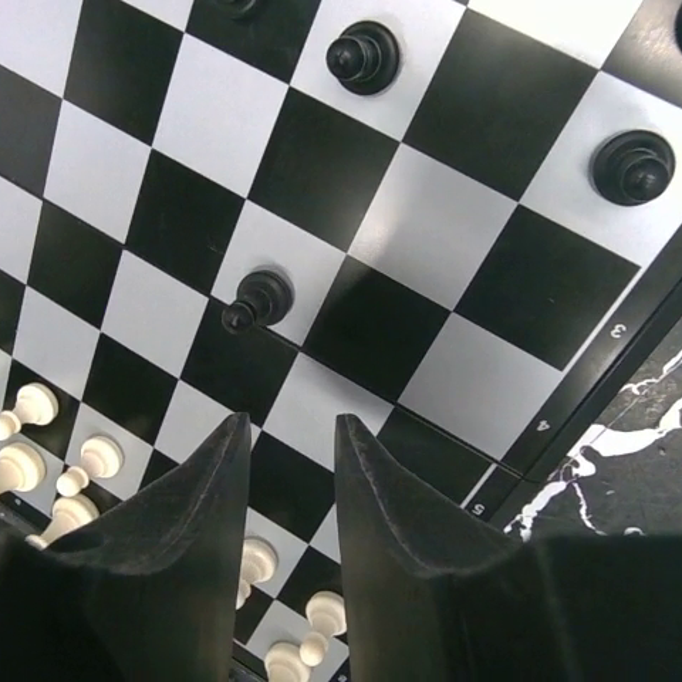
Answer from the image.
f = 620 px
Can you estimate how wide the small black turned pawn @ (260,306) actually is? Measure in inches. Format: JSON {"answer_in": 0.6}
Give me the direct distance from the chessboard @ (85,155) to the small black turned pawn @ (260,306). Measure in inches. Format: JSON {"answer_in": 2.8}
